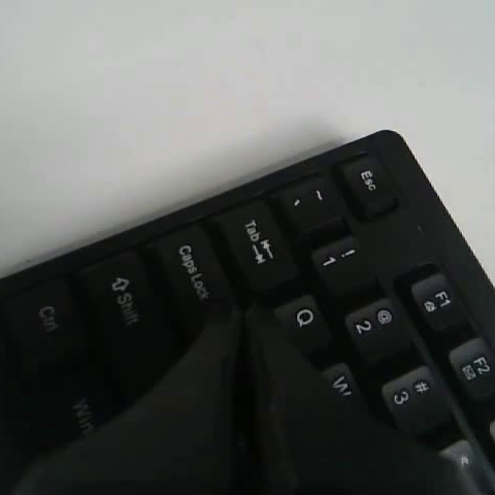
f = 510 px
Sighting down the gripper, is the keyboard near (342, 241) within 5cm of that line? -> Yes
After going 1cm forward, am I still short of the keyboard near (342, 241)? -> Yes
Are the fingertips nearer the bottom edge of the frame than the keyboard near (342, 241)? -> Yes
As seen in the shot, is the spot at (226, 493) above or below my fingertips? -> Below
